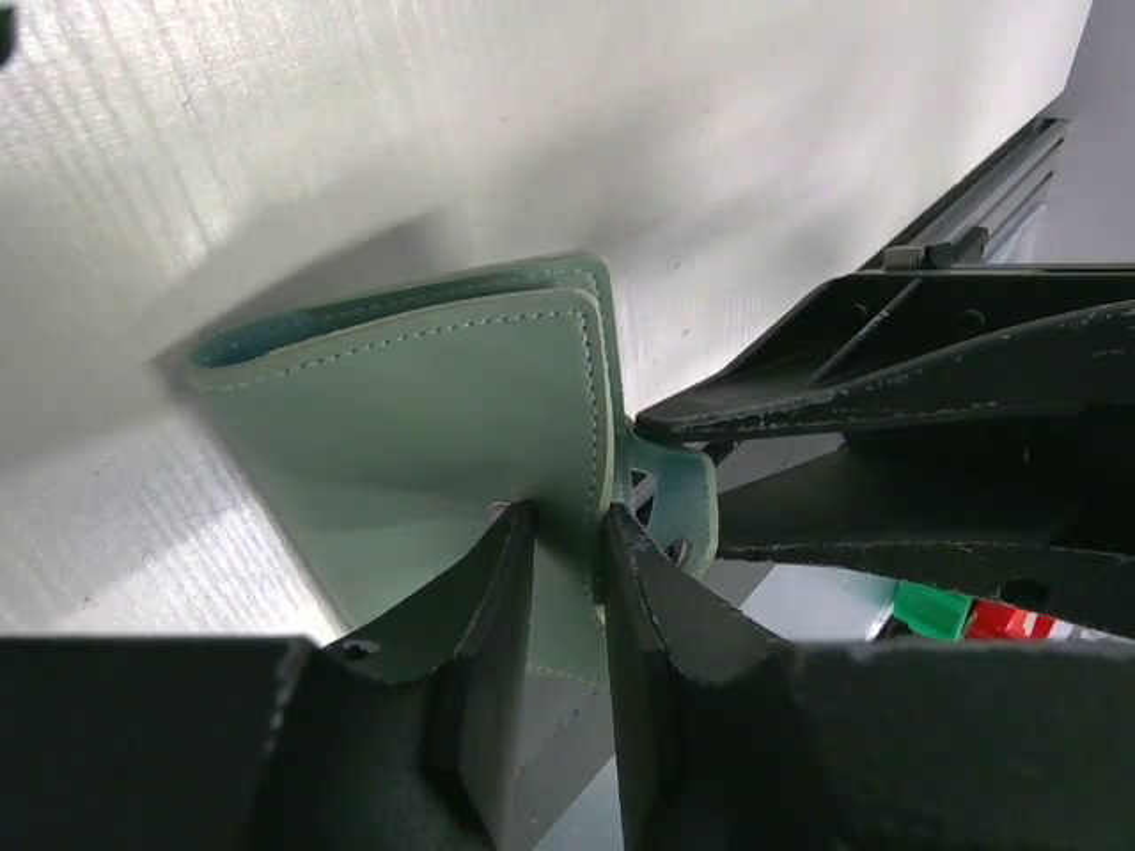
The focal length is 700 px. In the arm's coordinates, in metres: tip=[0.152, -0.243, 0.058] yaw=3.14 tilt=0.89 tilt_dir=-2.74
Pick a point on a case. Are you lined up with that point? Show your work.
Case: pixel (408, 444)
Going straight down, the gripper lands at: (554, 518)
Error right in the image ≈ -0.020 m
Error up in the image ≈ 0.020 m
Image right, in the arm's axes = (cos(yaw), sin(yaw)) = (cos(3.14), sin(3.14)) = (-1.000, 0.002)
Image up, in the arm's axes = (-sin(yaw), cos(yaw)) = (-0.002, -1.000)
Move = error right × image right + error up × image up = -0.020 × (-1.000, 0.002) + 0.020 × (-0.002, -1.000) = (0.020, -0.020) m
Target = tip + move = (0.152, -0.243) + (0.020, -0.020) = (0.172, -0.263) m
Length of the move = √(0.020² + (-0.020)²) = 0.028 m
Lined up (within 0.02 m)? 0.028 ≥ 0.02, so no
